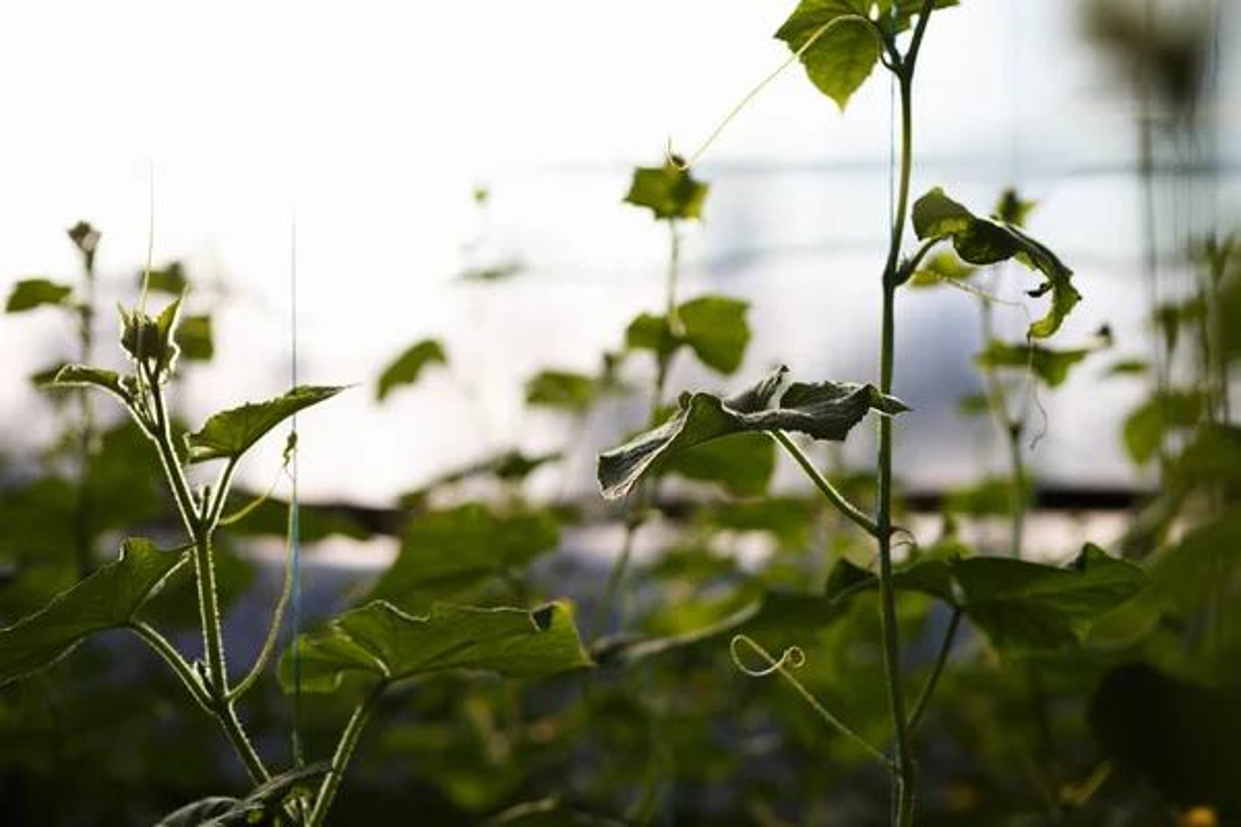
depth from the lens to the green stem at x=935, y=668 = 83 cm
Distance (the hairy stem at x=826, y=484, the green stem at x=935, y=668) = 10 cm
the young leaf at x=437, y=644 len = 12 cm
